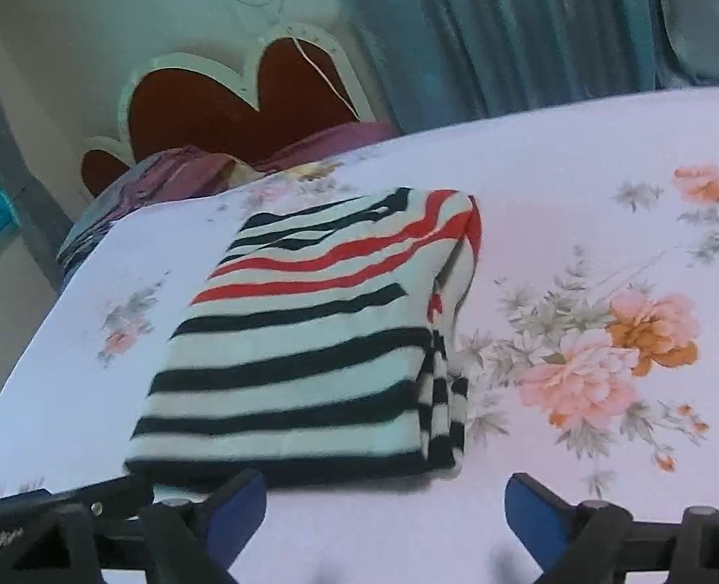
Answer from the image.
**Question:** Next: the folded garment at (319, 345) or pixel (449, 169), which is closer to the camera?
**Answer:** the folded garment at (319, 345)

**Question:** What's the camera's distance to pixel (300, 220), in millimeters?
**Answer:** 463 millimeters

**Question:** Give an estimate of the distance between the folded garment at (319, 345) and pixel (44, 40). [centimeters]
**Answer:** 230.4 centimeters

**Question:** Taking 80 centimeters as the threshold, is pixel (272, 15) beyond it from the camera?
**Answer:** yes

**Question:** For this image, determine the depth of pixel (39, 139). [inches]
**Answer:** 72.9 inches

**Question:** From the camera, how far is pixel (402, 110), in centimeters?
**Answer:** 155.0 centimeters

